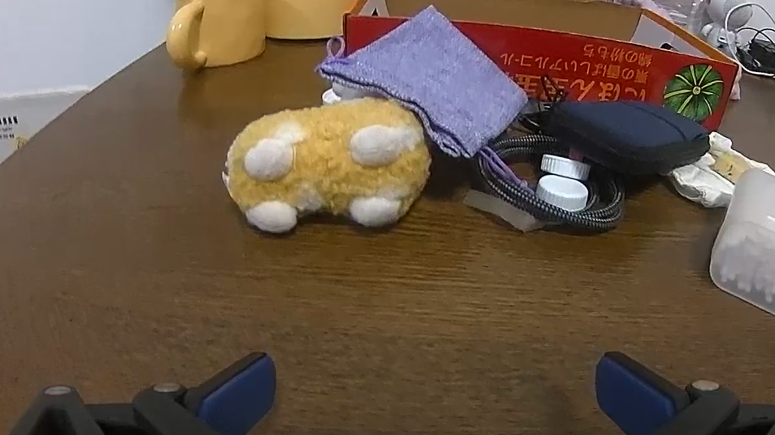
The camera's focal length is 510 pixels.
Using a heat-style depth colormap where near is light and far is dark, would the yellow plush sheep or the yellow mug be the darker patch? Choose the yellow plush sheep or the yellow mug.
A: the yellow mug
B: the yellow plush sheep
A
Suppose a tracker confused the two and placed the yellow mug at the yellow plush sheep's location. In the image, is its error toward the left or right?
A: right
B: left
A
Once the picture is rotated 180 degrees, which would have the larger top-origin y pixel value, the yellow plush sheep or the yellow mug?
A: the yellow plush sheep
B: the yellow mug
B
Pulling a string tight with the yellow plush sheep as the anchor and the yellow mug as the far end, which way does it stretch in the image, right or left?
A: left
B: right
A
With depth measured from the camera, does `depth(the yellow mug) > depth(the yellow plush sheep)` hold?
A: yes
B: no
A
